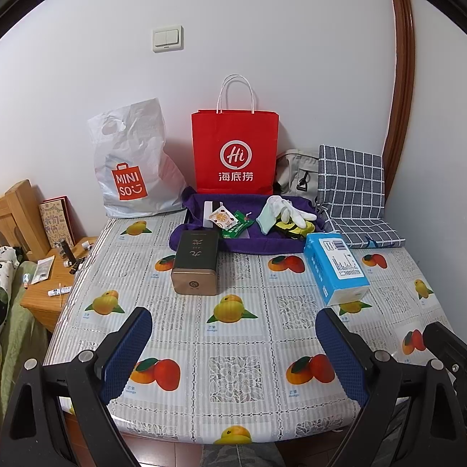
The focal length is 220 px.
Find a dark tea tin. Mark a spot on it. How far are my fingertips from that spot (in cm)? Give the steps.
Where the fingertips would meet: pixel (233, 307), depth ≈ 13.1 cm
Dark tea tin: pixel (196, 267), depth ≈ 37.9 cm
Ahead = object depth - fingertip depth = 37.9 - 13.1 = 24.8 cm
Right of the fingertips ≈ -6.5 cm
Down from the fingertips ≈ -0.5 cm
Distance = sqrt(ahead^2 + right^2 + down^2) = sqrt(24.8^2 + (-6.5)^2 + (-0.5)^2) = 25.6 cm
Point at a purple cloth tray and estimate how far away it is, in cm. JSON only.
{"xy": [198, 204], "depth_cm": 62.2}
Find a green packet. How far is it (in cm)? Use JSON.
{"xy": [236, 228], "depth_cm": 53.7}
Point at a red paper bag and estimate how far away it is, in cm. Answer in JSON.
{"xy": [236, 150], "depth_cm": 54.8}
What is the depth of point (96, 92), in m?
0.464
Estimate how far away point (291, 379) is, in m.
0.290
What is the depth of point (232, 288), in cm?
42.6
